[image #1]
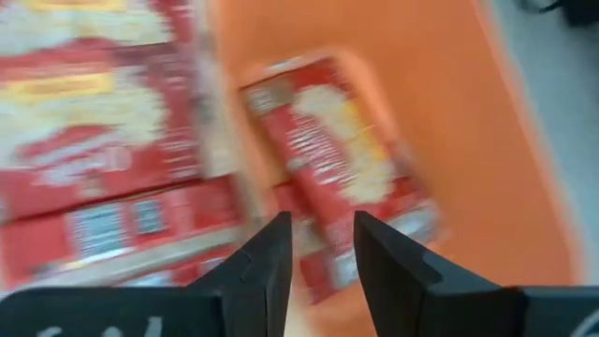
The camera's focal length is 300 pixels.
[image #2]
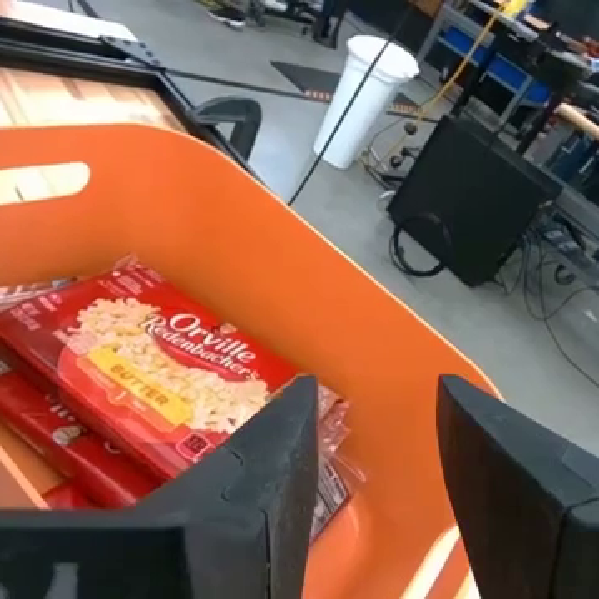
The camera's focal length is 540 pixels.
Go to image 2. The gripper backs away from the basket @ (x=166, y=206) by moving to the right.
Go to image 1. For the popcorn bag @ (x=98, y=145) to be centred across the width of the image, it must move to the right.
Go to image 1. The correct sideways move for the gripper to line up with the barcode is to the left.
